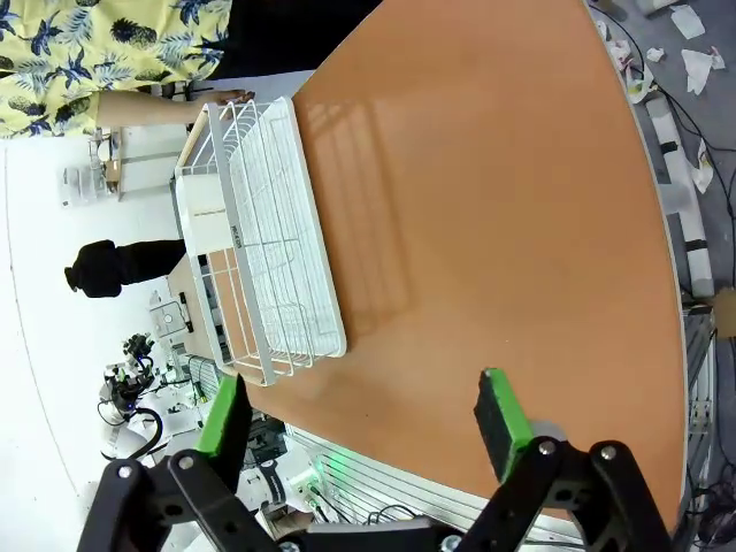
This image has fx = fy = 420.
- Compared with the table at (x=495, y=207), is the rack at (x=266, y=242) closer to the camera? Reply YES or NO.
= NO
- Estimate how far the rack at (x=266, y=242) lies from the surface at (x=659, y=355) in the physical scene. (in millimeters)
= 613
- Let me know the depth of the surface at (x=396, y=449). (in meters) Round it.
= 0.59
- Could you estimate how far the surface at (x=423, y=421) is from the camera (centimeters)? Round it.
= 52
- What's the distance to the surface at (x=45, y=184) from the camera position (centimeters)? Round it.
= 366
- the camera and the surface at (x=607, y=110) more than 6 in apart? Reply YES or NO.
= YES
